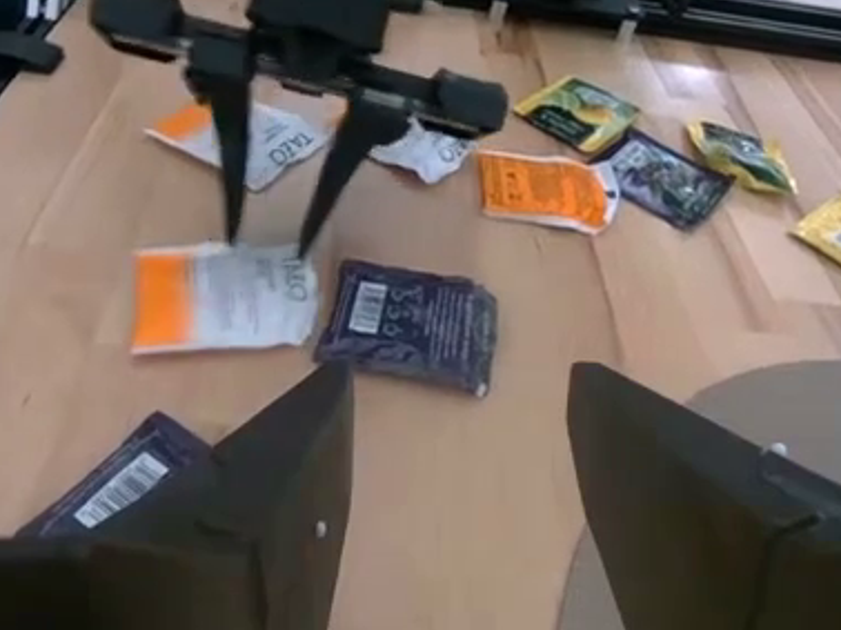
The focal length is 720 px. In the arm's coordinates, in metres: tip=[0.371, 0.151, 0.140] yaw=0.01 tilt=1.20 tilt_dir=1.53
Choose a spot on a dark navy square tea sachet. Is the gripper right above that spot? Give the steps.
Dark navy square tea sachet: at (410, 330)
Going straight down, the gripper lands: below the image
Gap right in the image ≈ 0.011 m
Gap up in the image ≈ 0.150 m
Image right, in the arm's axes = (cos(yaw), sin(yaw)) = (cos(0.01), sin(0.01)) = (1.000, 0.010)
Image up, in the arm's axes = (-sin(yaw), cos(yaw)) = (-0.010, 1.000)
Move = gap right × image right + gap up × image up = 0.011 × (1.000, 0.010) + 0.150 × (-0.010, 1.000) = (0.009, 0.150) m
Target = tip + move = (0.371, 0.151) + (0.009, 0.150) = (0.380, 0.301) m
Distance to move = √(0.009² + 0.150²) = 0.150 m
Lined up (within 0.02 m)? 0.150 ≥ 0.02, so no
